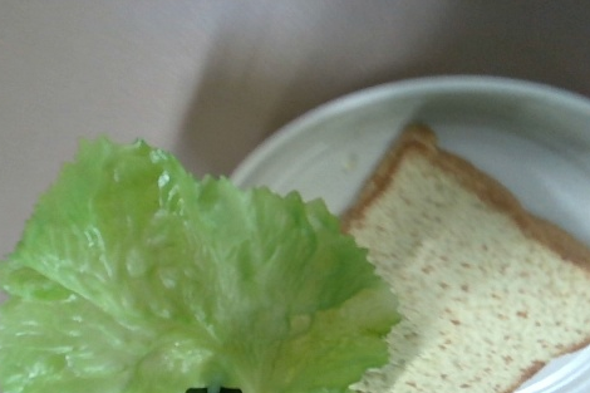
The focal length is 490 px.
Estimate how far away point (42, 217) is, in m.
0.146
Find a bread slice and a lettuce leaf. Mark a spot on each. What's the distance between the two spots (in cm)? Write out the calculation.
Bread slice: at (502, 295), depth ≈ 19.7 cm
Lettuce leaf: at (153, 283), depth ≈ 14.4 cm
Offset in the image plane ≈ 13.2 cm
Depth offset = 19.7 - 14.4 = 5.3 cm
Straight-line distance = √(offset in the image plane² + depth offset²) = √(13.2² + 5.3²) = 14.2 cm
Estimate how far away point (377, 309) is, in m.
0.155
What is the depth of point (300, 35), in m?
0.184
